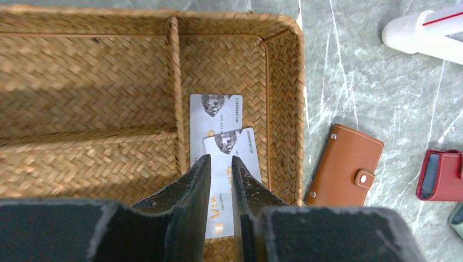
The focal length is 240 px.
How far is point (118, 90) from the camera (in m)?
0.208
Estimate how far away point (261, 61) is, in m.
0.243
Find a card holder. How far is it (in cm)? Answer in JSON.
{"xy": [341, 184], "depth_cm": 28.0}
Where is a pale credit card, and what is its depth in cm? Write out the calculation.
Pixel: (216, 109)
Opposite edges: (190, 130), (232, 130)
Span in pixels = 232 - 190 = 42 px
Physical span: about 4.3 cm
Distance from the camera = focal length * physical span / span in pixels = 240 * 4.3 / 42 = 24.6 cm
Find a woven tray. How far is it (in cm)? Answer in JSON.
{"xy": [105, 68], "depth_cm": 20.3}
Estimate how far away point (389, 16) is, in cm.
28.9
